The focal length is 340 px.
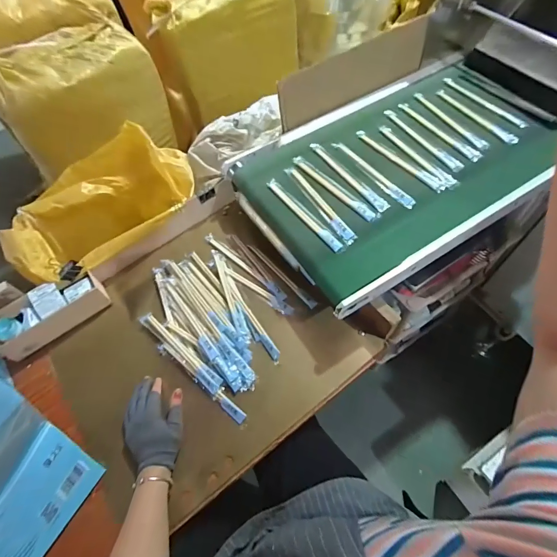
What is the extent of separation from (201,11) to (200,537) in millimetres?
1269

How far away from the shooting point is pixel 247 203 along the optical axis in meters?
0.71

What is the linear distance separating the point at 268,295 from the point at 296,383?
17.9 cm

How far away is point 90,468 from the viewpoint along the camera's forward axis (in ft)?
1.84

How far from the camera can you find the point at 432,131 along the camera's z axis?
2.438 ft

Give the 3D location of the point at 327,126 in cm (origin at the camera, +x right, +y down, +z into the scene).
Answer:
(11.0, -34.4, 77.3)

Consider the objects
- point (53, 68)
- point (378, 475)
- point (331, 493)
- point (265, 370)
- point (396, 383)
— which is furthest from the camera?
point (396, 383)

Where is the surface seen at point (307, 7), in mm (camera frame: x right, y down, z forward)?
(116, -1072, 1356)

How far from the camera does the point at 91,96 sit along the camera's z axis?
0.90m

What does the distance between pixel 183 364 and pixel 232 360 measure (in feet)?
0.29

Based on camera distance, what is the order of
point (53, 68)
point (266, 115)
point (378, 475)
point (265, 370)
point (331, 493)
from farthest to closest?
point (266, 115) → point (378, 475) → point (53, 68) → point (265, 370) → point (331, 493)

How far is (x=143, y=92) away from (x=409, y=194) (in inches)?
32.66

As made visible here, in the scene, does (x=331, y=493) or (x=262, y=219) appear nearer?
(x=331, y=493)

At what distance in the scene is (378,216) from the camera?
638 mm

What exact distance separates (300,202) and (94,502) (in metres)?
0.61

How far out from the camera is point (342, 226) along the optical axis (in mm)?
628

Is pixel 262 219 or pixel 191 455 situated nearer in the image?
pixel 191 455

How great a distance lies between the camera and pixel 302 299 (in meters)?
0.69

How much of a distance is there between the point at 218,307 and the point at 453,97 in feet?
2.32

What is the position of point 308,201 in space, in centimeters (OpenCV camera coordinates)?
(5.9, -14.9, 66.5)

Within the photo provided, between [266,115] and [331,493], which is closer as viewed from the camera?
[331,493]

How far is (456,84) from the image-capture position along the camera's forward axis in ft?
2.66

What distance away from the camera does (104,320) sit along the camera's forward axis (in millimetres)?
706
